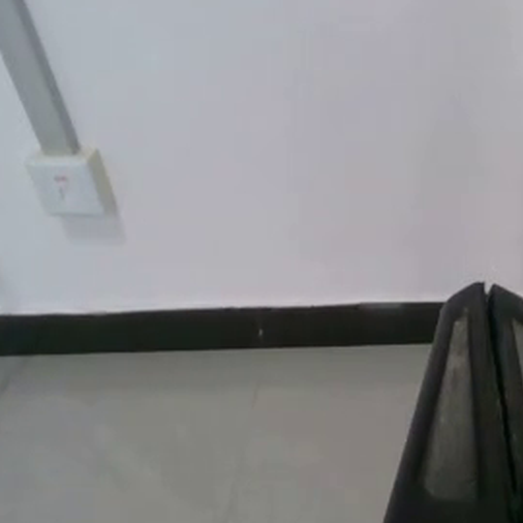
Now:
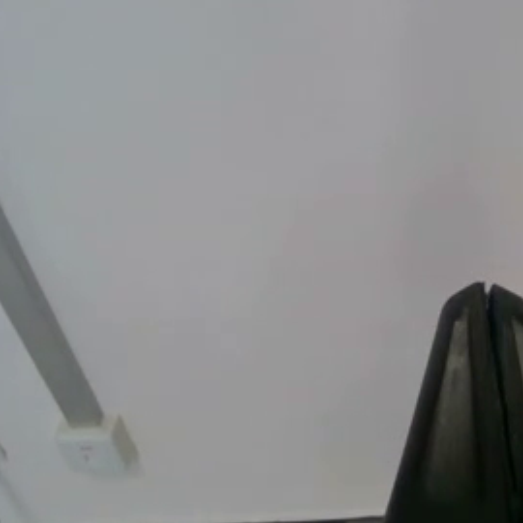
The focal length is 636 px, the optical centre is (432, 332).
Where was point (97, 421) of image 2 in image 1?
[73, 149]
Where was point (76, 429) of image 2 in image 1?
[50, 155]
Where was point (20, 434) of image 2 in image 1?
out of view
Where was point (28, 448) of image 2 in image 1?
[1, 192]
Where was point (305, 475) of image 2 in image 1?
[294, 241]
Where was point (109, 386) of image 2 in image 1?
[85, 103]
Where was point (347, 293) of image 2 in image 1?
out of view
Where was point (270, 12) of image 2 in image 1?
out of view
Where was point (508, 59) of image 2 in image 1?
out of view
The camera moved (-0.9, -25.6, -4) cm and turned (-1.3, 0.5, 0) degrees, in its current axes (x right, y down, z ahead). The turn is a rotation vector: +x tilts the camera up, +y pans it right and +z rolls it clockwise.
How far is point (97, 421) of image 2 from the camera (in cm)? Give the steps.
In image 1: (73, 149)
Lens distortion: small
Corrected for the turn = (73, 149) rotated by (1.3, -0.5, 0) degrees = (63, 132)
Disparity in y = 132 − 421 = -289 px
Pixels from centre = 132 − 332 = -200 px
Depth = (focal length × move down − pixels from centre × move ahead) ÷ disparity = (636 × (-25.6) − (-200) × (-4)) ÷ (-289) = (-16281.6 − 800) ÷ (-289) = -17081.6 ÷ (-289) = 59.1 cm
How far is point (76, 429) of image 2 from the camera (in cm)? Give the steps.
In image 1: (50, 155)
Lens distortion: small
Corrected for the turn = (50, 155) rotated by (1.3, -0.5, 0) degrees = (40, 138)
Disparity in y = 138 − 429 = -291 px
Pixels from centre = 138 − 332 = -194 px
Depth = (focal length × move down − pixels from centre × move ahead) ÷ disparity = (636 × (-25.6) − (-194) × (-4)) ÷ (-291) = (-16281.6 − 776) ÷ (-291) = -17057.6 ÷ (-291) = 58.6 cm
